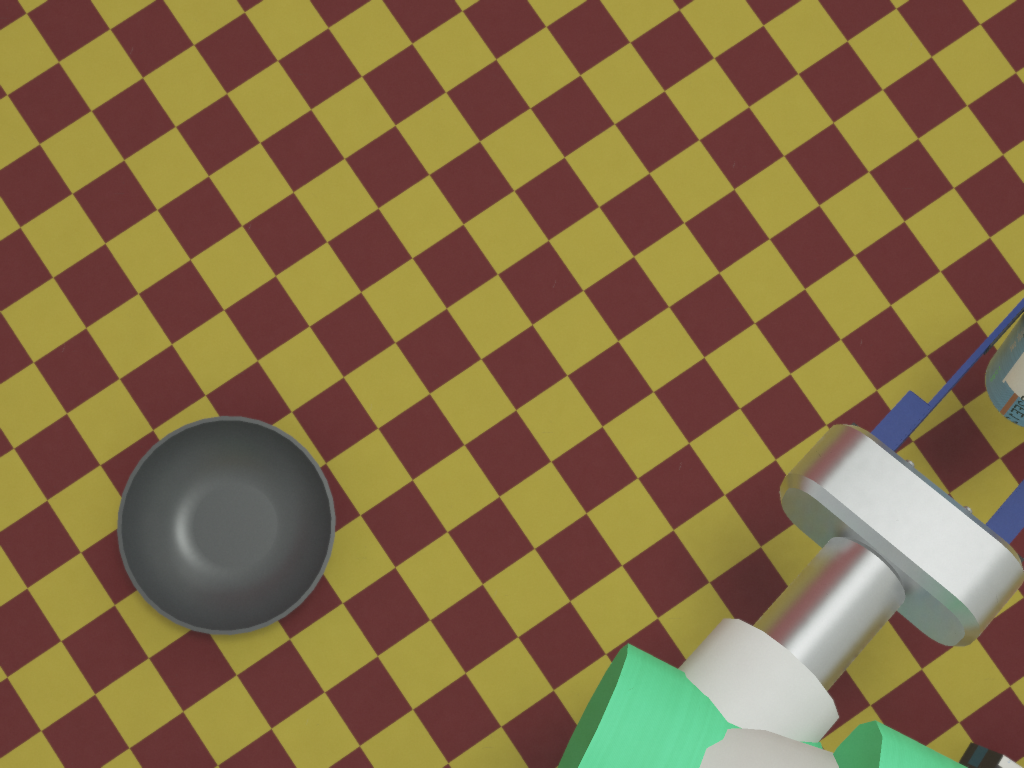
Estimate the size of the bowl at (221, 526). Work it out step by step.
Physical span: about 15.4 cm
Endpoints: (123, 559), (329, 491)
Span in pixels = sqrt((329 - 123)^2 + (559 - 491)^2) = 217 px
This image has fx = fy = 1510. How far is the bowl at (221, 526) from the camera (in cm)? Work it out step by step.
Distance from the camera = focal length * physical span / span in pixels = 1510 * 15.4 / 217 = 107.2 cm
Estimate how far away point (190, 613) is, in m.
1.08
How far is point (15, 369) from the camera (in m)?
1.13
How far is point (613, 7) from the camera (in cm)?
116.6
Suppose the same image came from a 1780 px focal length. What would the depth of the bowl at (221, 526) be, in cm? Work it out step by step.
Distance from the camera = focal length * physical span / span in pixels = 1780 * 15.4 / 217 = 126.3 cm
